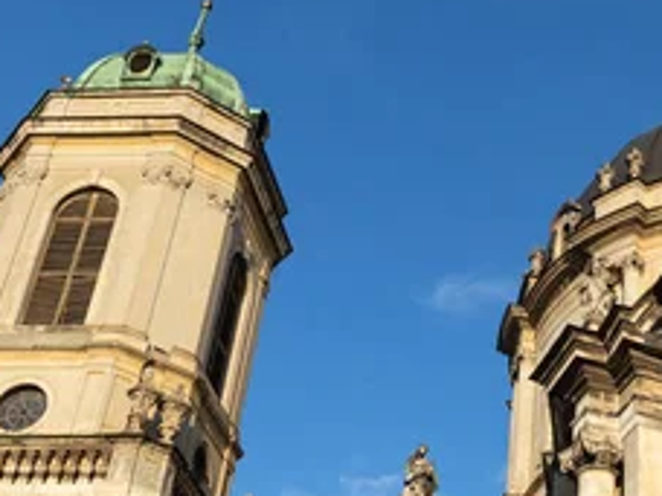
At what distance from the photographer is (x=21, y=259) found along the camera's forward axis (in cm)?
2648

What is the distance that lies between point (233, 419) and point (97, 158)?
20.9ft

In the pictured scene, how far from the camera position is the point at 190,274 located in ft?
85.4

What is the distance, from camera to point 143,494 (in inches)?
832

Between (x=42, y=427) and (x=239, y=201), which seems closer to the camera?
(x=42, y=427)

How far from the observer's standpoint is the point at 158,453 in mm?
21605

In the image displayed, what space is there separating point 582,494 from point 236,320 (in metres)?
10.1

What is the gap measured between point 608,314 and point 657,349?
129 cm

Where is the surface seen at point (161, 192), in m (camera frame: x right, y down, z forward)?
(-3.48, -1.12, 26.75)

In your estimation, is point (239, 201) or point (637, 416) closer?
point (637, 416)

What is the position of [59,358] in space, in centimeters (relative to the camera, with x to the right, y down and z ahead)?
(-514, 215, 2462)

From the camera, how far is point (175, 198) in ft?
88.1

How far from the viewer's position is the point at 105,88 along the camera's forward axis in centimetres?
2918

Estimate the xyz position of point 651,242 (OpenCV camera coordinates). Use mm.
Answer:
(7875, -178, 29629)

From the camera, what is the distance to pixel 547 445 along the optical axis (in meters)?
29.1

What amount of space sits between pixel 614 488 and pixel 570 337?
308 centimetres

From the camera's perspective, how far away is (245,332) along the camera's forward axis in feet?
93.3

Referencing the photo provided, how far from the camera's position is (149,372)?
23744mm

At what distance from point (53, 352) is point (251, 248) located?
615cm

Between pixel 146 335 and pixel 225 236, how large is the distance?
3.30 m
